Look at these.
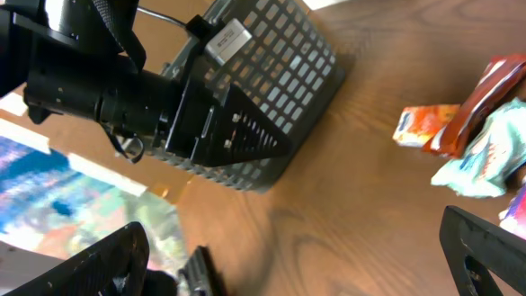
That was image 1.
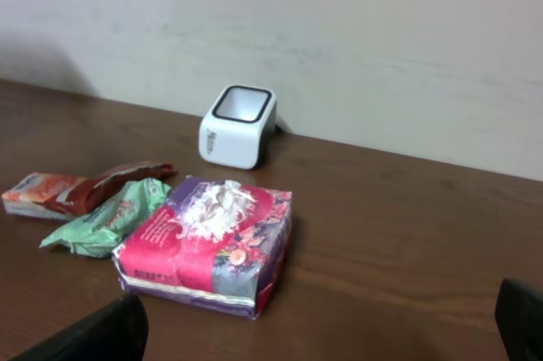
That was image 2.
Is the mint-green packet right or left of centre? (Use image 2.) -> Left.
